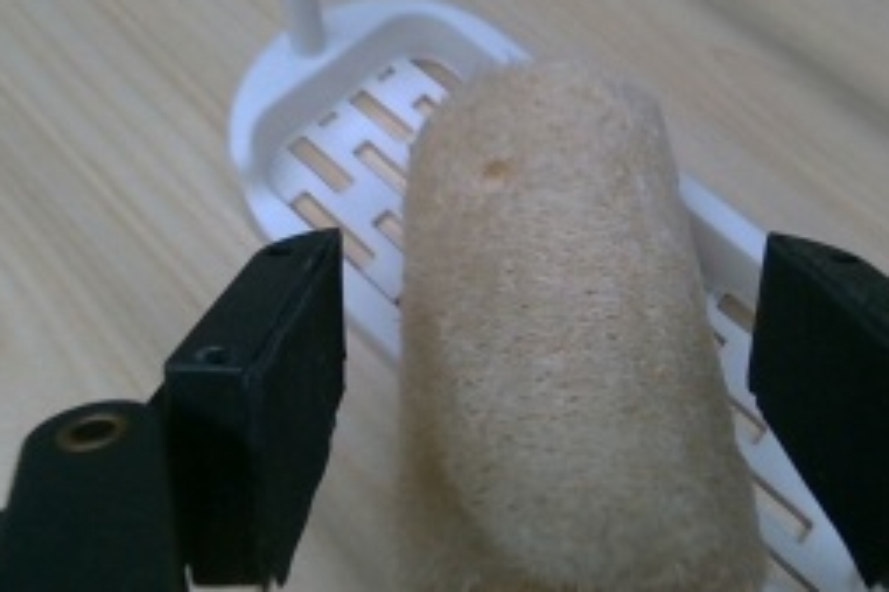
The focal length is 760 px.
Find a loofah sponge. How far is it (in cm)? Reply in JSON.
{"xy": [575, 495], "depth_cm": 8.7}
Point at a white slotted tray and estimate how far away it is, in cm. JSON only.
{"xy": [334, 106], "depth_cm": 17.2}
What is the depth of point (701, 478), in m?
0.089
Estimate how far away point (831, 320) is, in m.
0.080
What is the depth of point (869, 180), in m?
0.174
